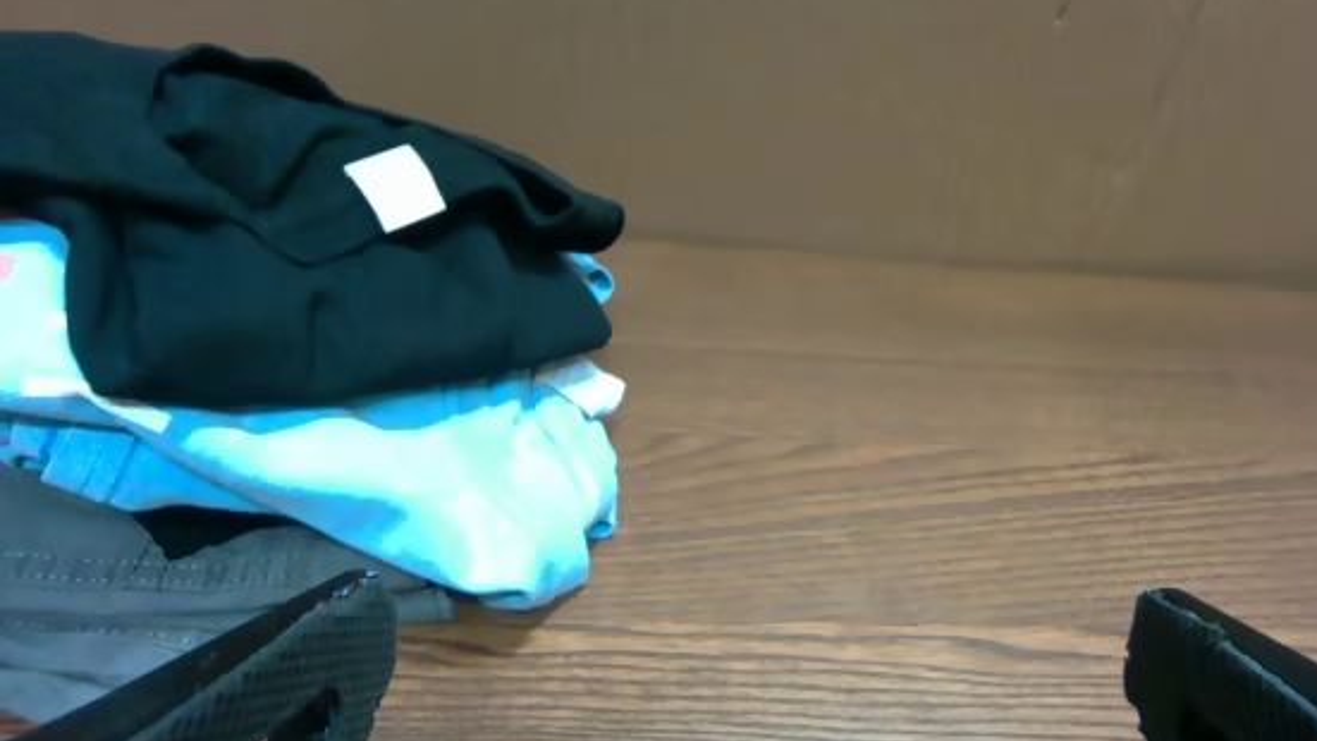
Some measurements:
To fit around the small white square tag, the fingers should spread 2.5 centimeters.
The distance between the lens and the small white square tag is 30.2 centimeters.
